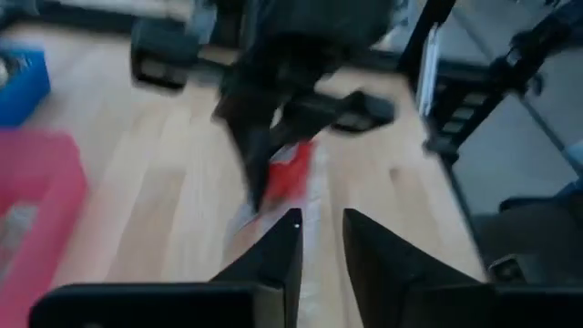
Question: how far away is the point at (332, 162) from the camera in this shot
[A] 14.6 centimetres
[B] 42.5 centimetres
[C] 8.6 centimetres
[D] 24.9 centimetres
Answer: B

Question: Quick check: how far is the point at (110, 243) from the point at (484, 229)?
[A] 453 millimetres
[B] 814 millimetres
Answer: A

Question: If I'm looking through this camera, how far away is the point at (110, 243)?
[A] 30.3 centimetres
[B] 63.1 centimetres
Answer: A

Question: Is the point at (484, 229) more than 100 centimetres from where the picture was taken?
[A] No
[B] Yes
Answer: A

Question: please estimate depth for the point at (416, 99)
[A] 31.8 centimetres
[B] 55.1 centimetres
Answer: B

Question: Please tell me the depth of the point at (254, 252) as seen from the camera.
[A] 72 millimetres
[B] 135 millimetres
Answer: A

